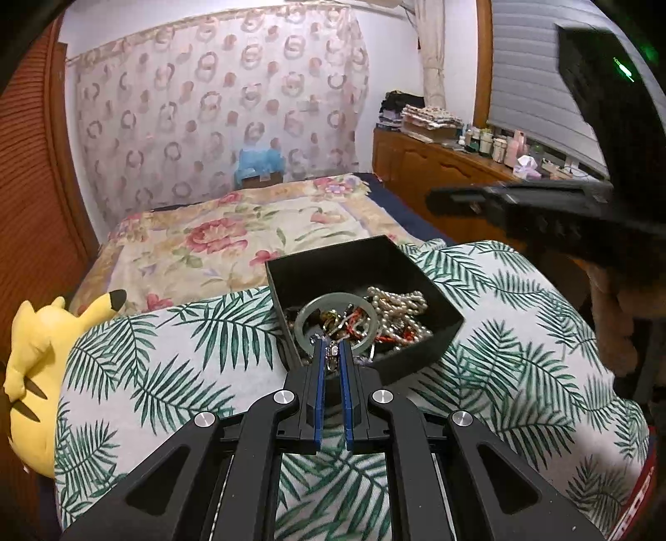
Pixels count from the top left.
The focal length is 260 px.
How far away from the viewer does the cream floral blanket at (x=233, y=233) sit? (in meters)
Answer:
I'd estimate 0.941 meters.
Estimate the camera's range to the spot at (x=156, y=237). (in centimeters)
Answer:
Its depth is about 92.7 centimeters.
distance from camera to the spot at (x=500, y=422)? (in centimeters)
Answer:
Roughly 16.3 centimeters.
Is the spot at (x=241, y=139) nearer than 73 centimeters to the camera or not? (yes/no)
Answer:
no
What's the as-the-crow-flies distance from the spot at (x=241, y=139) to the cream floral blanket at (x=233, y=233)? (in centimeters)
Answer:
That's roughly 114.8 centimeters.
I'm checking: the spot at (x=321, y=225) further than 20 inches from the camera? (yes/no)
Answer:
yes
